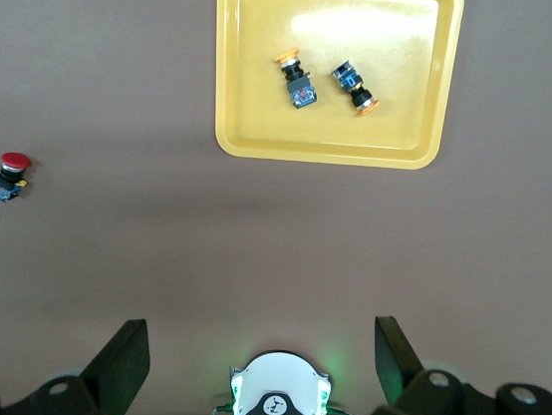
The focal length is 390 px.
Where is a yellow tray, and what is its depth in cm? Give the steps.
Pixel: (392, 23)
Edges: (217, 60), (450, 73)
Size in the image = √((450 − 217)² + (73 − 60)²) = 233 px
Actual size ≈ 33.0 cm
Distance from the camera = focal length × actual size / size in the image = 390 × 33.0 / 233 = 55.2 cm
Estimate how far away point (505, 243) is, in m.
0.626
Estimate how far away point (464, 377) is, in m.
0.705
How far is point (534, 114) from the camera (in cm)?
56.6
